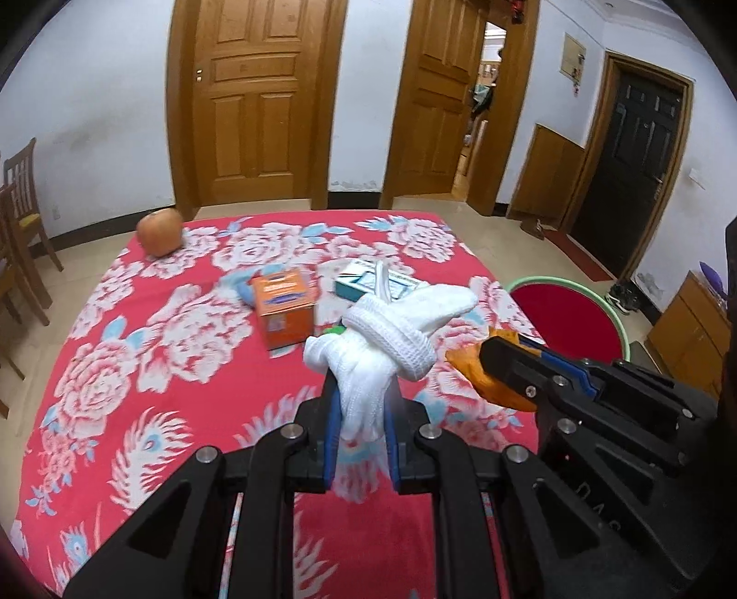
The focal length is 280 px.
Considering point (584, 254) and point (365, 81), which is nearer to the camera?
point (365, 81)

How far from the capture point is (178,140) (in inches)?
44.72

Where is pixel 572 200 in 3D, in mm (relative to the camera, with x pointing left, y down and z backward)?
(-1942, -976, -1997)

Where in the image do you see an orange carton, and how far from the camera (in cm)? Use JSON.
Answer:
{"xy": [283, 307], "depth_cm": 20.7}

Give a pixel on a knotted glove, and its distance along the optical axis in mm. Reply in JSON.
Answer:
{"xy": [387, 341], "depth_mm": 103}

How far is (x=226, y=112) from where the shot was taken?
4.169 feet

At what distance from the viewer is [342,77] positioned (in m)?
1.168

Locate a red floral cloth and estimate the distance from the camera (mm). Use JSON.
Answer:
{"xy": [138, 369], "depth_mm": 186}

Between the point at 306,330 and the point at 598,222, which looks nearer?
the point at 306,330

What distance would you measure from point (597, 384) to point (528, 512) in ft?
0.272

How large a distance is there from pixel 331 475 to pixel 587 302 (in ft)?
1.696

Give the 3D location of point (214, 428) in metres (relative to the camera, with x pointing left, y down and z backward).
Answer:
(0.107, 0.088, -0.167)

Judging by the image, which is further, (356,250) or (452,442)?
(356,250)

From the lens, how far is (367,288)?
0.276m

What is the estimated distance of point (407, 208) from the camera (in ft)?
6.275

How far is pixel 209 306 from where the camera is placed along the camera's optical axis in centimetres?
25.6

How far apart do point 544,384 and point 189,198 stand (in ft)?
6.305

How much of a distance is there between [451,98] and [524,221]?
3.906 feet

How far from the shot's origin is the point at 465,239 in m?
1.672

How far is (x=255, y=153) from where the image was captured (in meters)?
1.518
